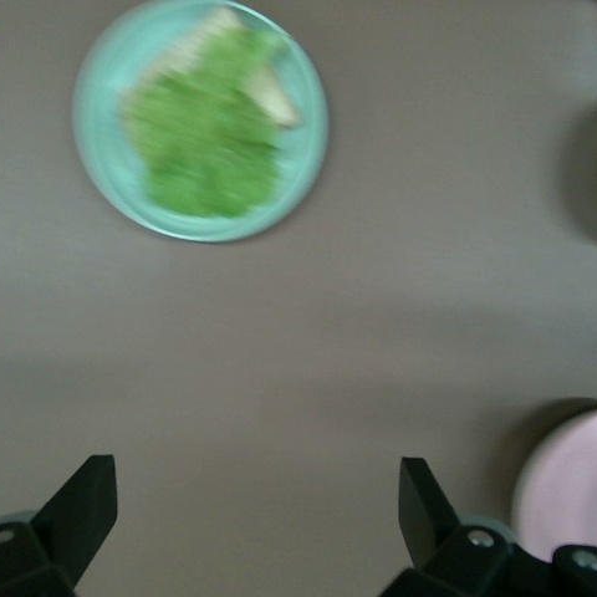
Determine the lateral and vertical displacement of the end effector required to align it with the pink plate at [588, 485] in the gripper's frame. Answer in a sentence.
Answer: It's 28.7cm right and 12.9cm down.
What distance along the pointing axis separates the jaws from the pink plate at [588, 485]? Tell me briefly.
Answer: Approximately 26.6cm.
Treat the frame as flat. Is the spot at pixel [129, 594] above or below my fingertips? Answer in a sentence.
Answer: The spot at pixel [129, 594] appears below the fingertips in the frame.
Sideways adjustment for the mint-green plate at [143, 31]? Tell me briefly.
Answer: Approximately 11.0cm left.
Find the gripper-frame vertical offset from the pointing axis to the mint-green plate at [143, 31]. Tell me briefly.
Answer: 26.8cm up in the wrist view.
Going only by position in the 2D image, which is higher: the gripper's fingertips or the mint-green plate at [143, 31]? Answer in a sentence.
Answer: In the 2D image, the mint-green plate at [143, 31] appears higher than the gripper's fingertips.
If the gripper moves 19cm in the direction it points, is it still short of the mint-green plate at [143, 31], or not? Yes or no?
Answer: Yes.
